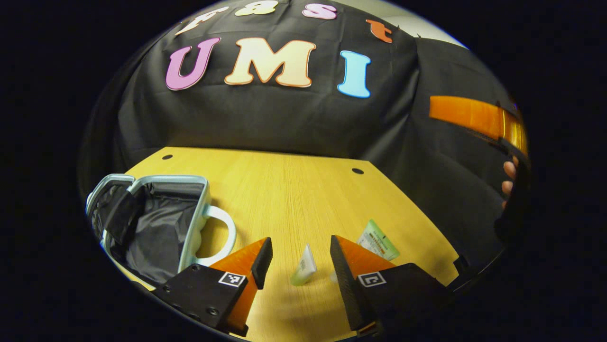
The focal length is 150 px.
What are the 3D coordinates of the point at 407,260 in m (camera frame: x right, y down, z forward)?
(0.234, 0.219, 0.227)

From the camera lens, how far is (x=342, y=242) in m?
0.12

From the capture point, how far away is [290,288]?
169mm

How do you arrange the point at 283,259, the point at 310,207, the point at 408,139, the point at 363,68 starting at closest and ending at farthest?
the point at 283,259
the point at 310,207
the point at 363,68
the point at 408,139

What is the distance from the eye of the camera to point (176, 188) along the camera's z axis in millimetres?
260

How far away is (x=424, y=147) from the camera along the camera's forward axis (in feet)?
1.78

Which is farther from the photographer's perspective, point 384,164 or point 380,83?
point 384,164

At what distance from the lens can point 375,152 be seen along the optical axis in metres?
0.73

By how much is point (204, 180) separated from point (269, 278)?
0.814 feet

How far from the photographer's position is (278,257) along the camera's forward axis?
224 mm

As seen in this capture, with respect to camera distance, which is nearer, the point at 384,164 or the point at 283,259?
the point at 283,259

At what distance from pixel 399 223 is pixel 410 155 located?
0.48 m

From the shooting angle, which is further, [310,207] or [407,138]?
[407,138]

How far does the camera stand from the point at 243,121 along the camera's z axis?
1.832 feet

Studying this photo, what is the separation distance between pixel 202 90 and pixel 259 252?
27.06 inches

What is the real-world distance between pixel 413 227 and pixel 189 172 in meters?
0.72

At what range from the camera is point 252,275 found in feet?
0.24

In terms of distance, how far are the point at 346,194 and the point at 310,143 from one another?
0.33m

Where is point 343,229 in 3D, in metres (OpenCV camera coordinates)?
(0.088, 0.141, 0.311)

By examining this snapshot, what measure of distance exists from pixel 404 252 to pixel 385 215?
14.4 centimetres

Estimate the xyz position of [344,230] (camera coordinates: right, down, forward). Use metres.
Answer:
(0.093, 0.142, 0.311)

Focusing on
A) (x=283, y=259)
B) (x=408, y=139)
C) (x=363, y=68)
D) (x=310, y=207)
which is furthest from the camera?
(x=408, y=139)

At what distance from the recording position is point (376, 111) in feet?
1.96
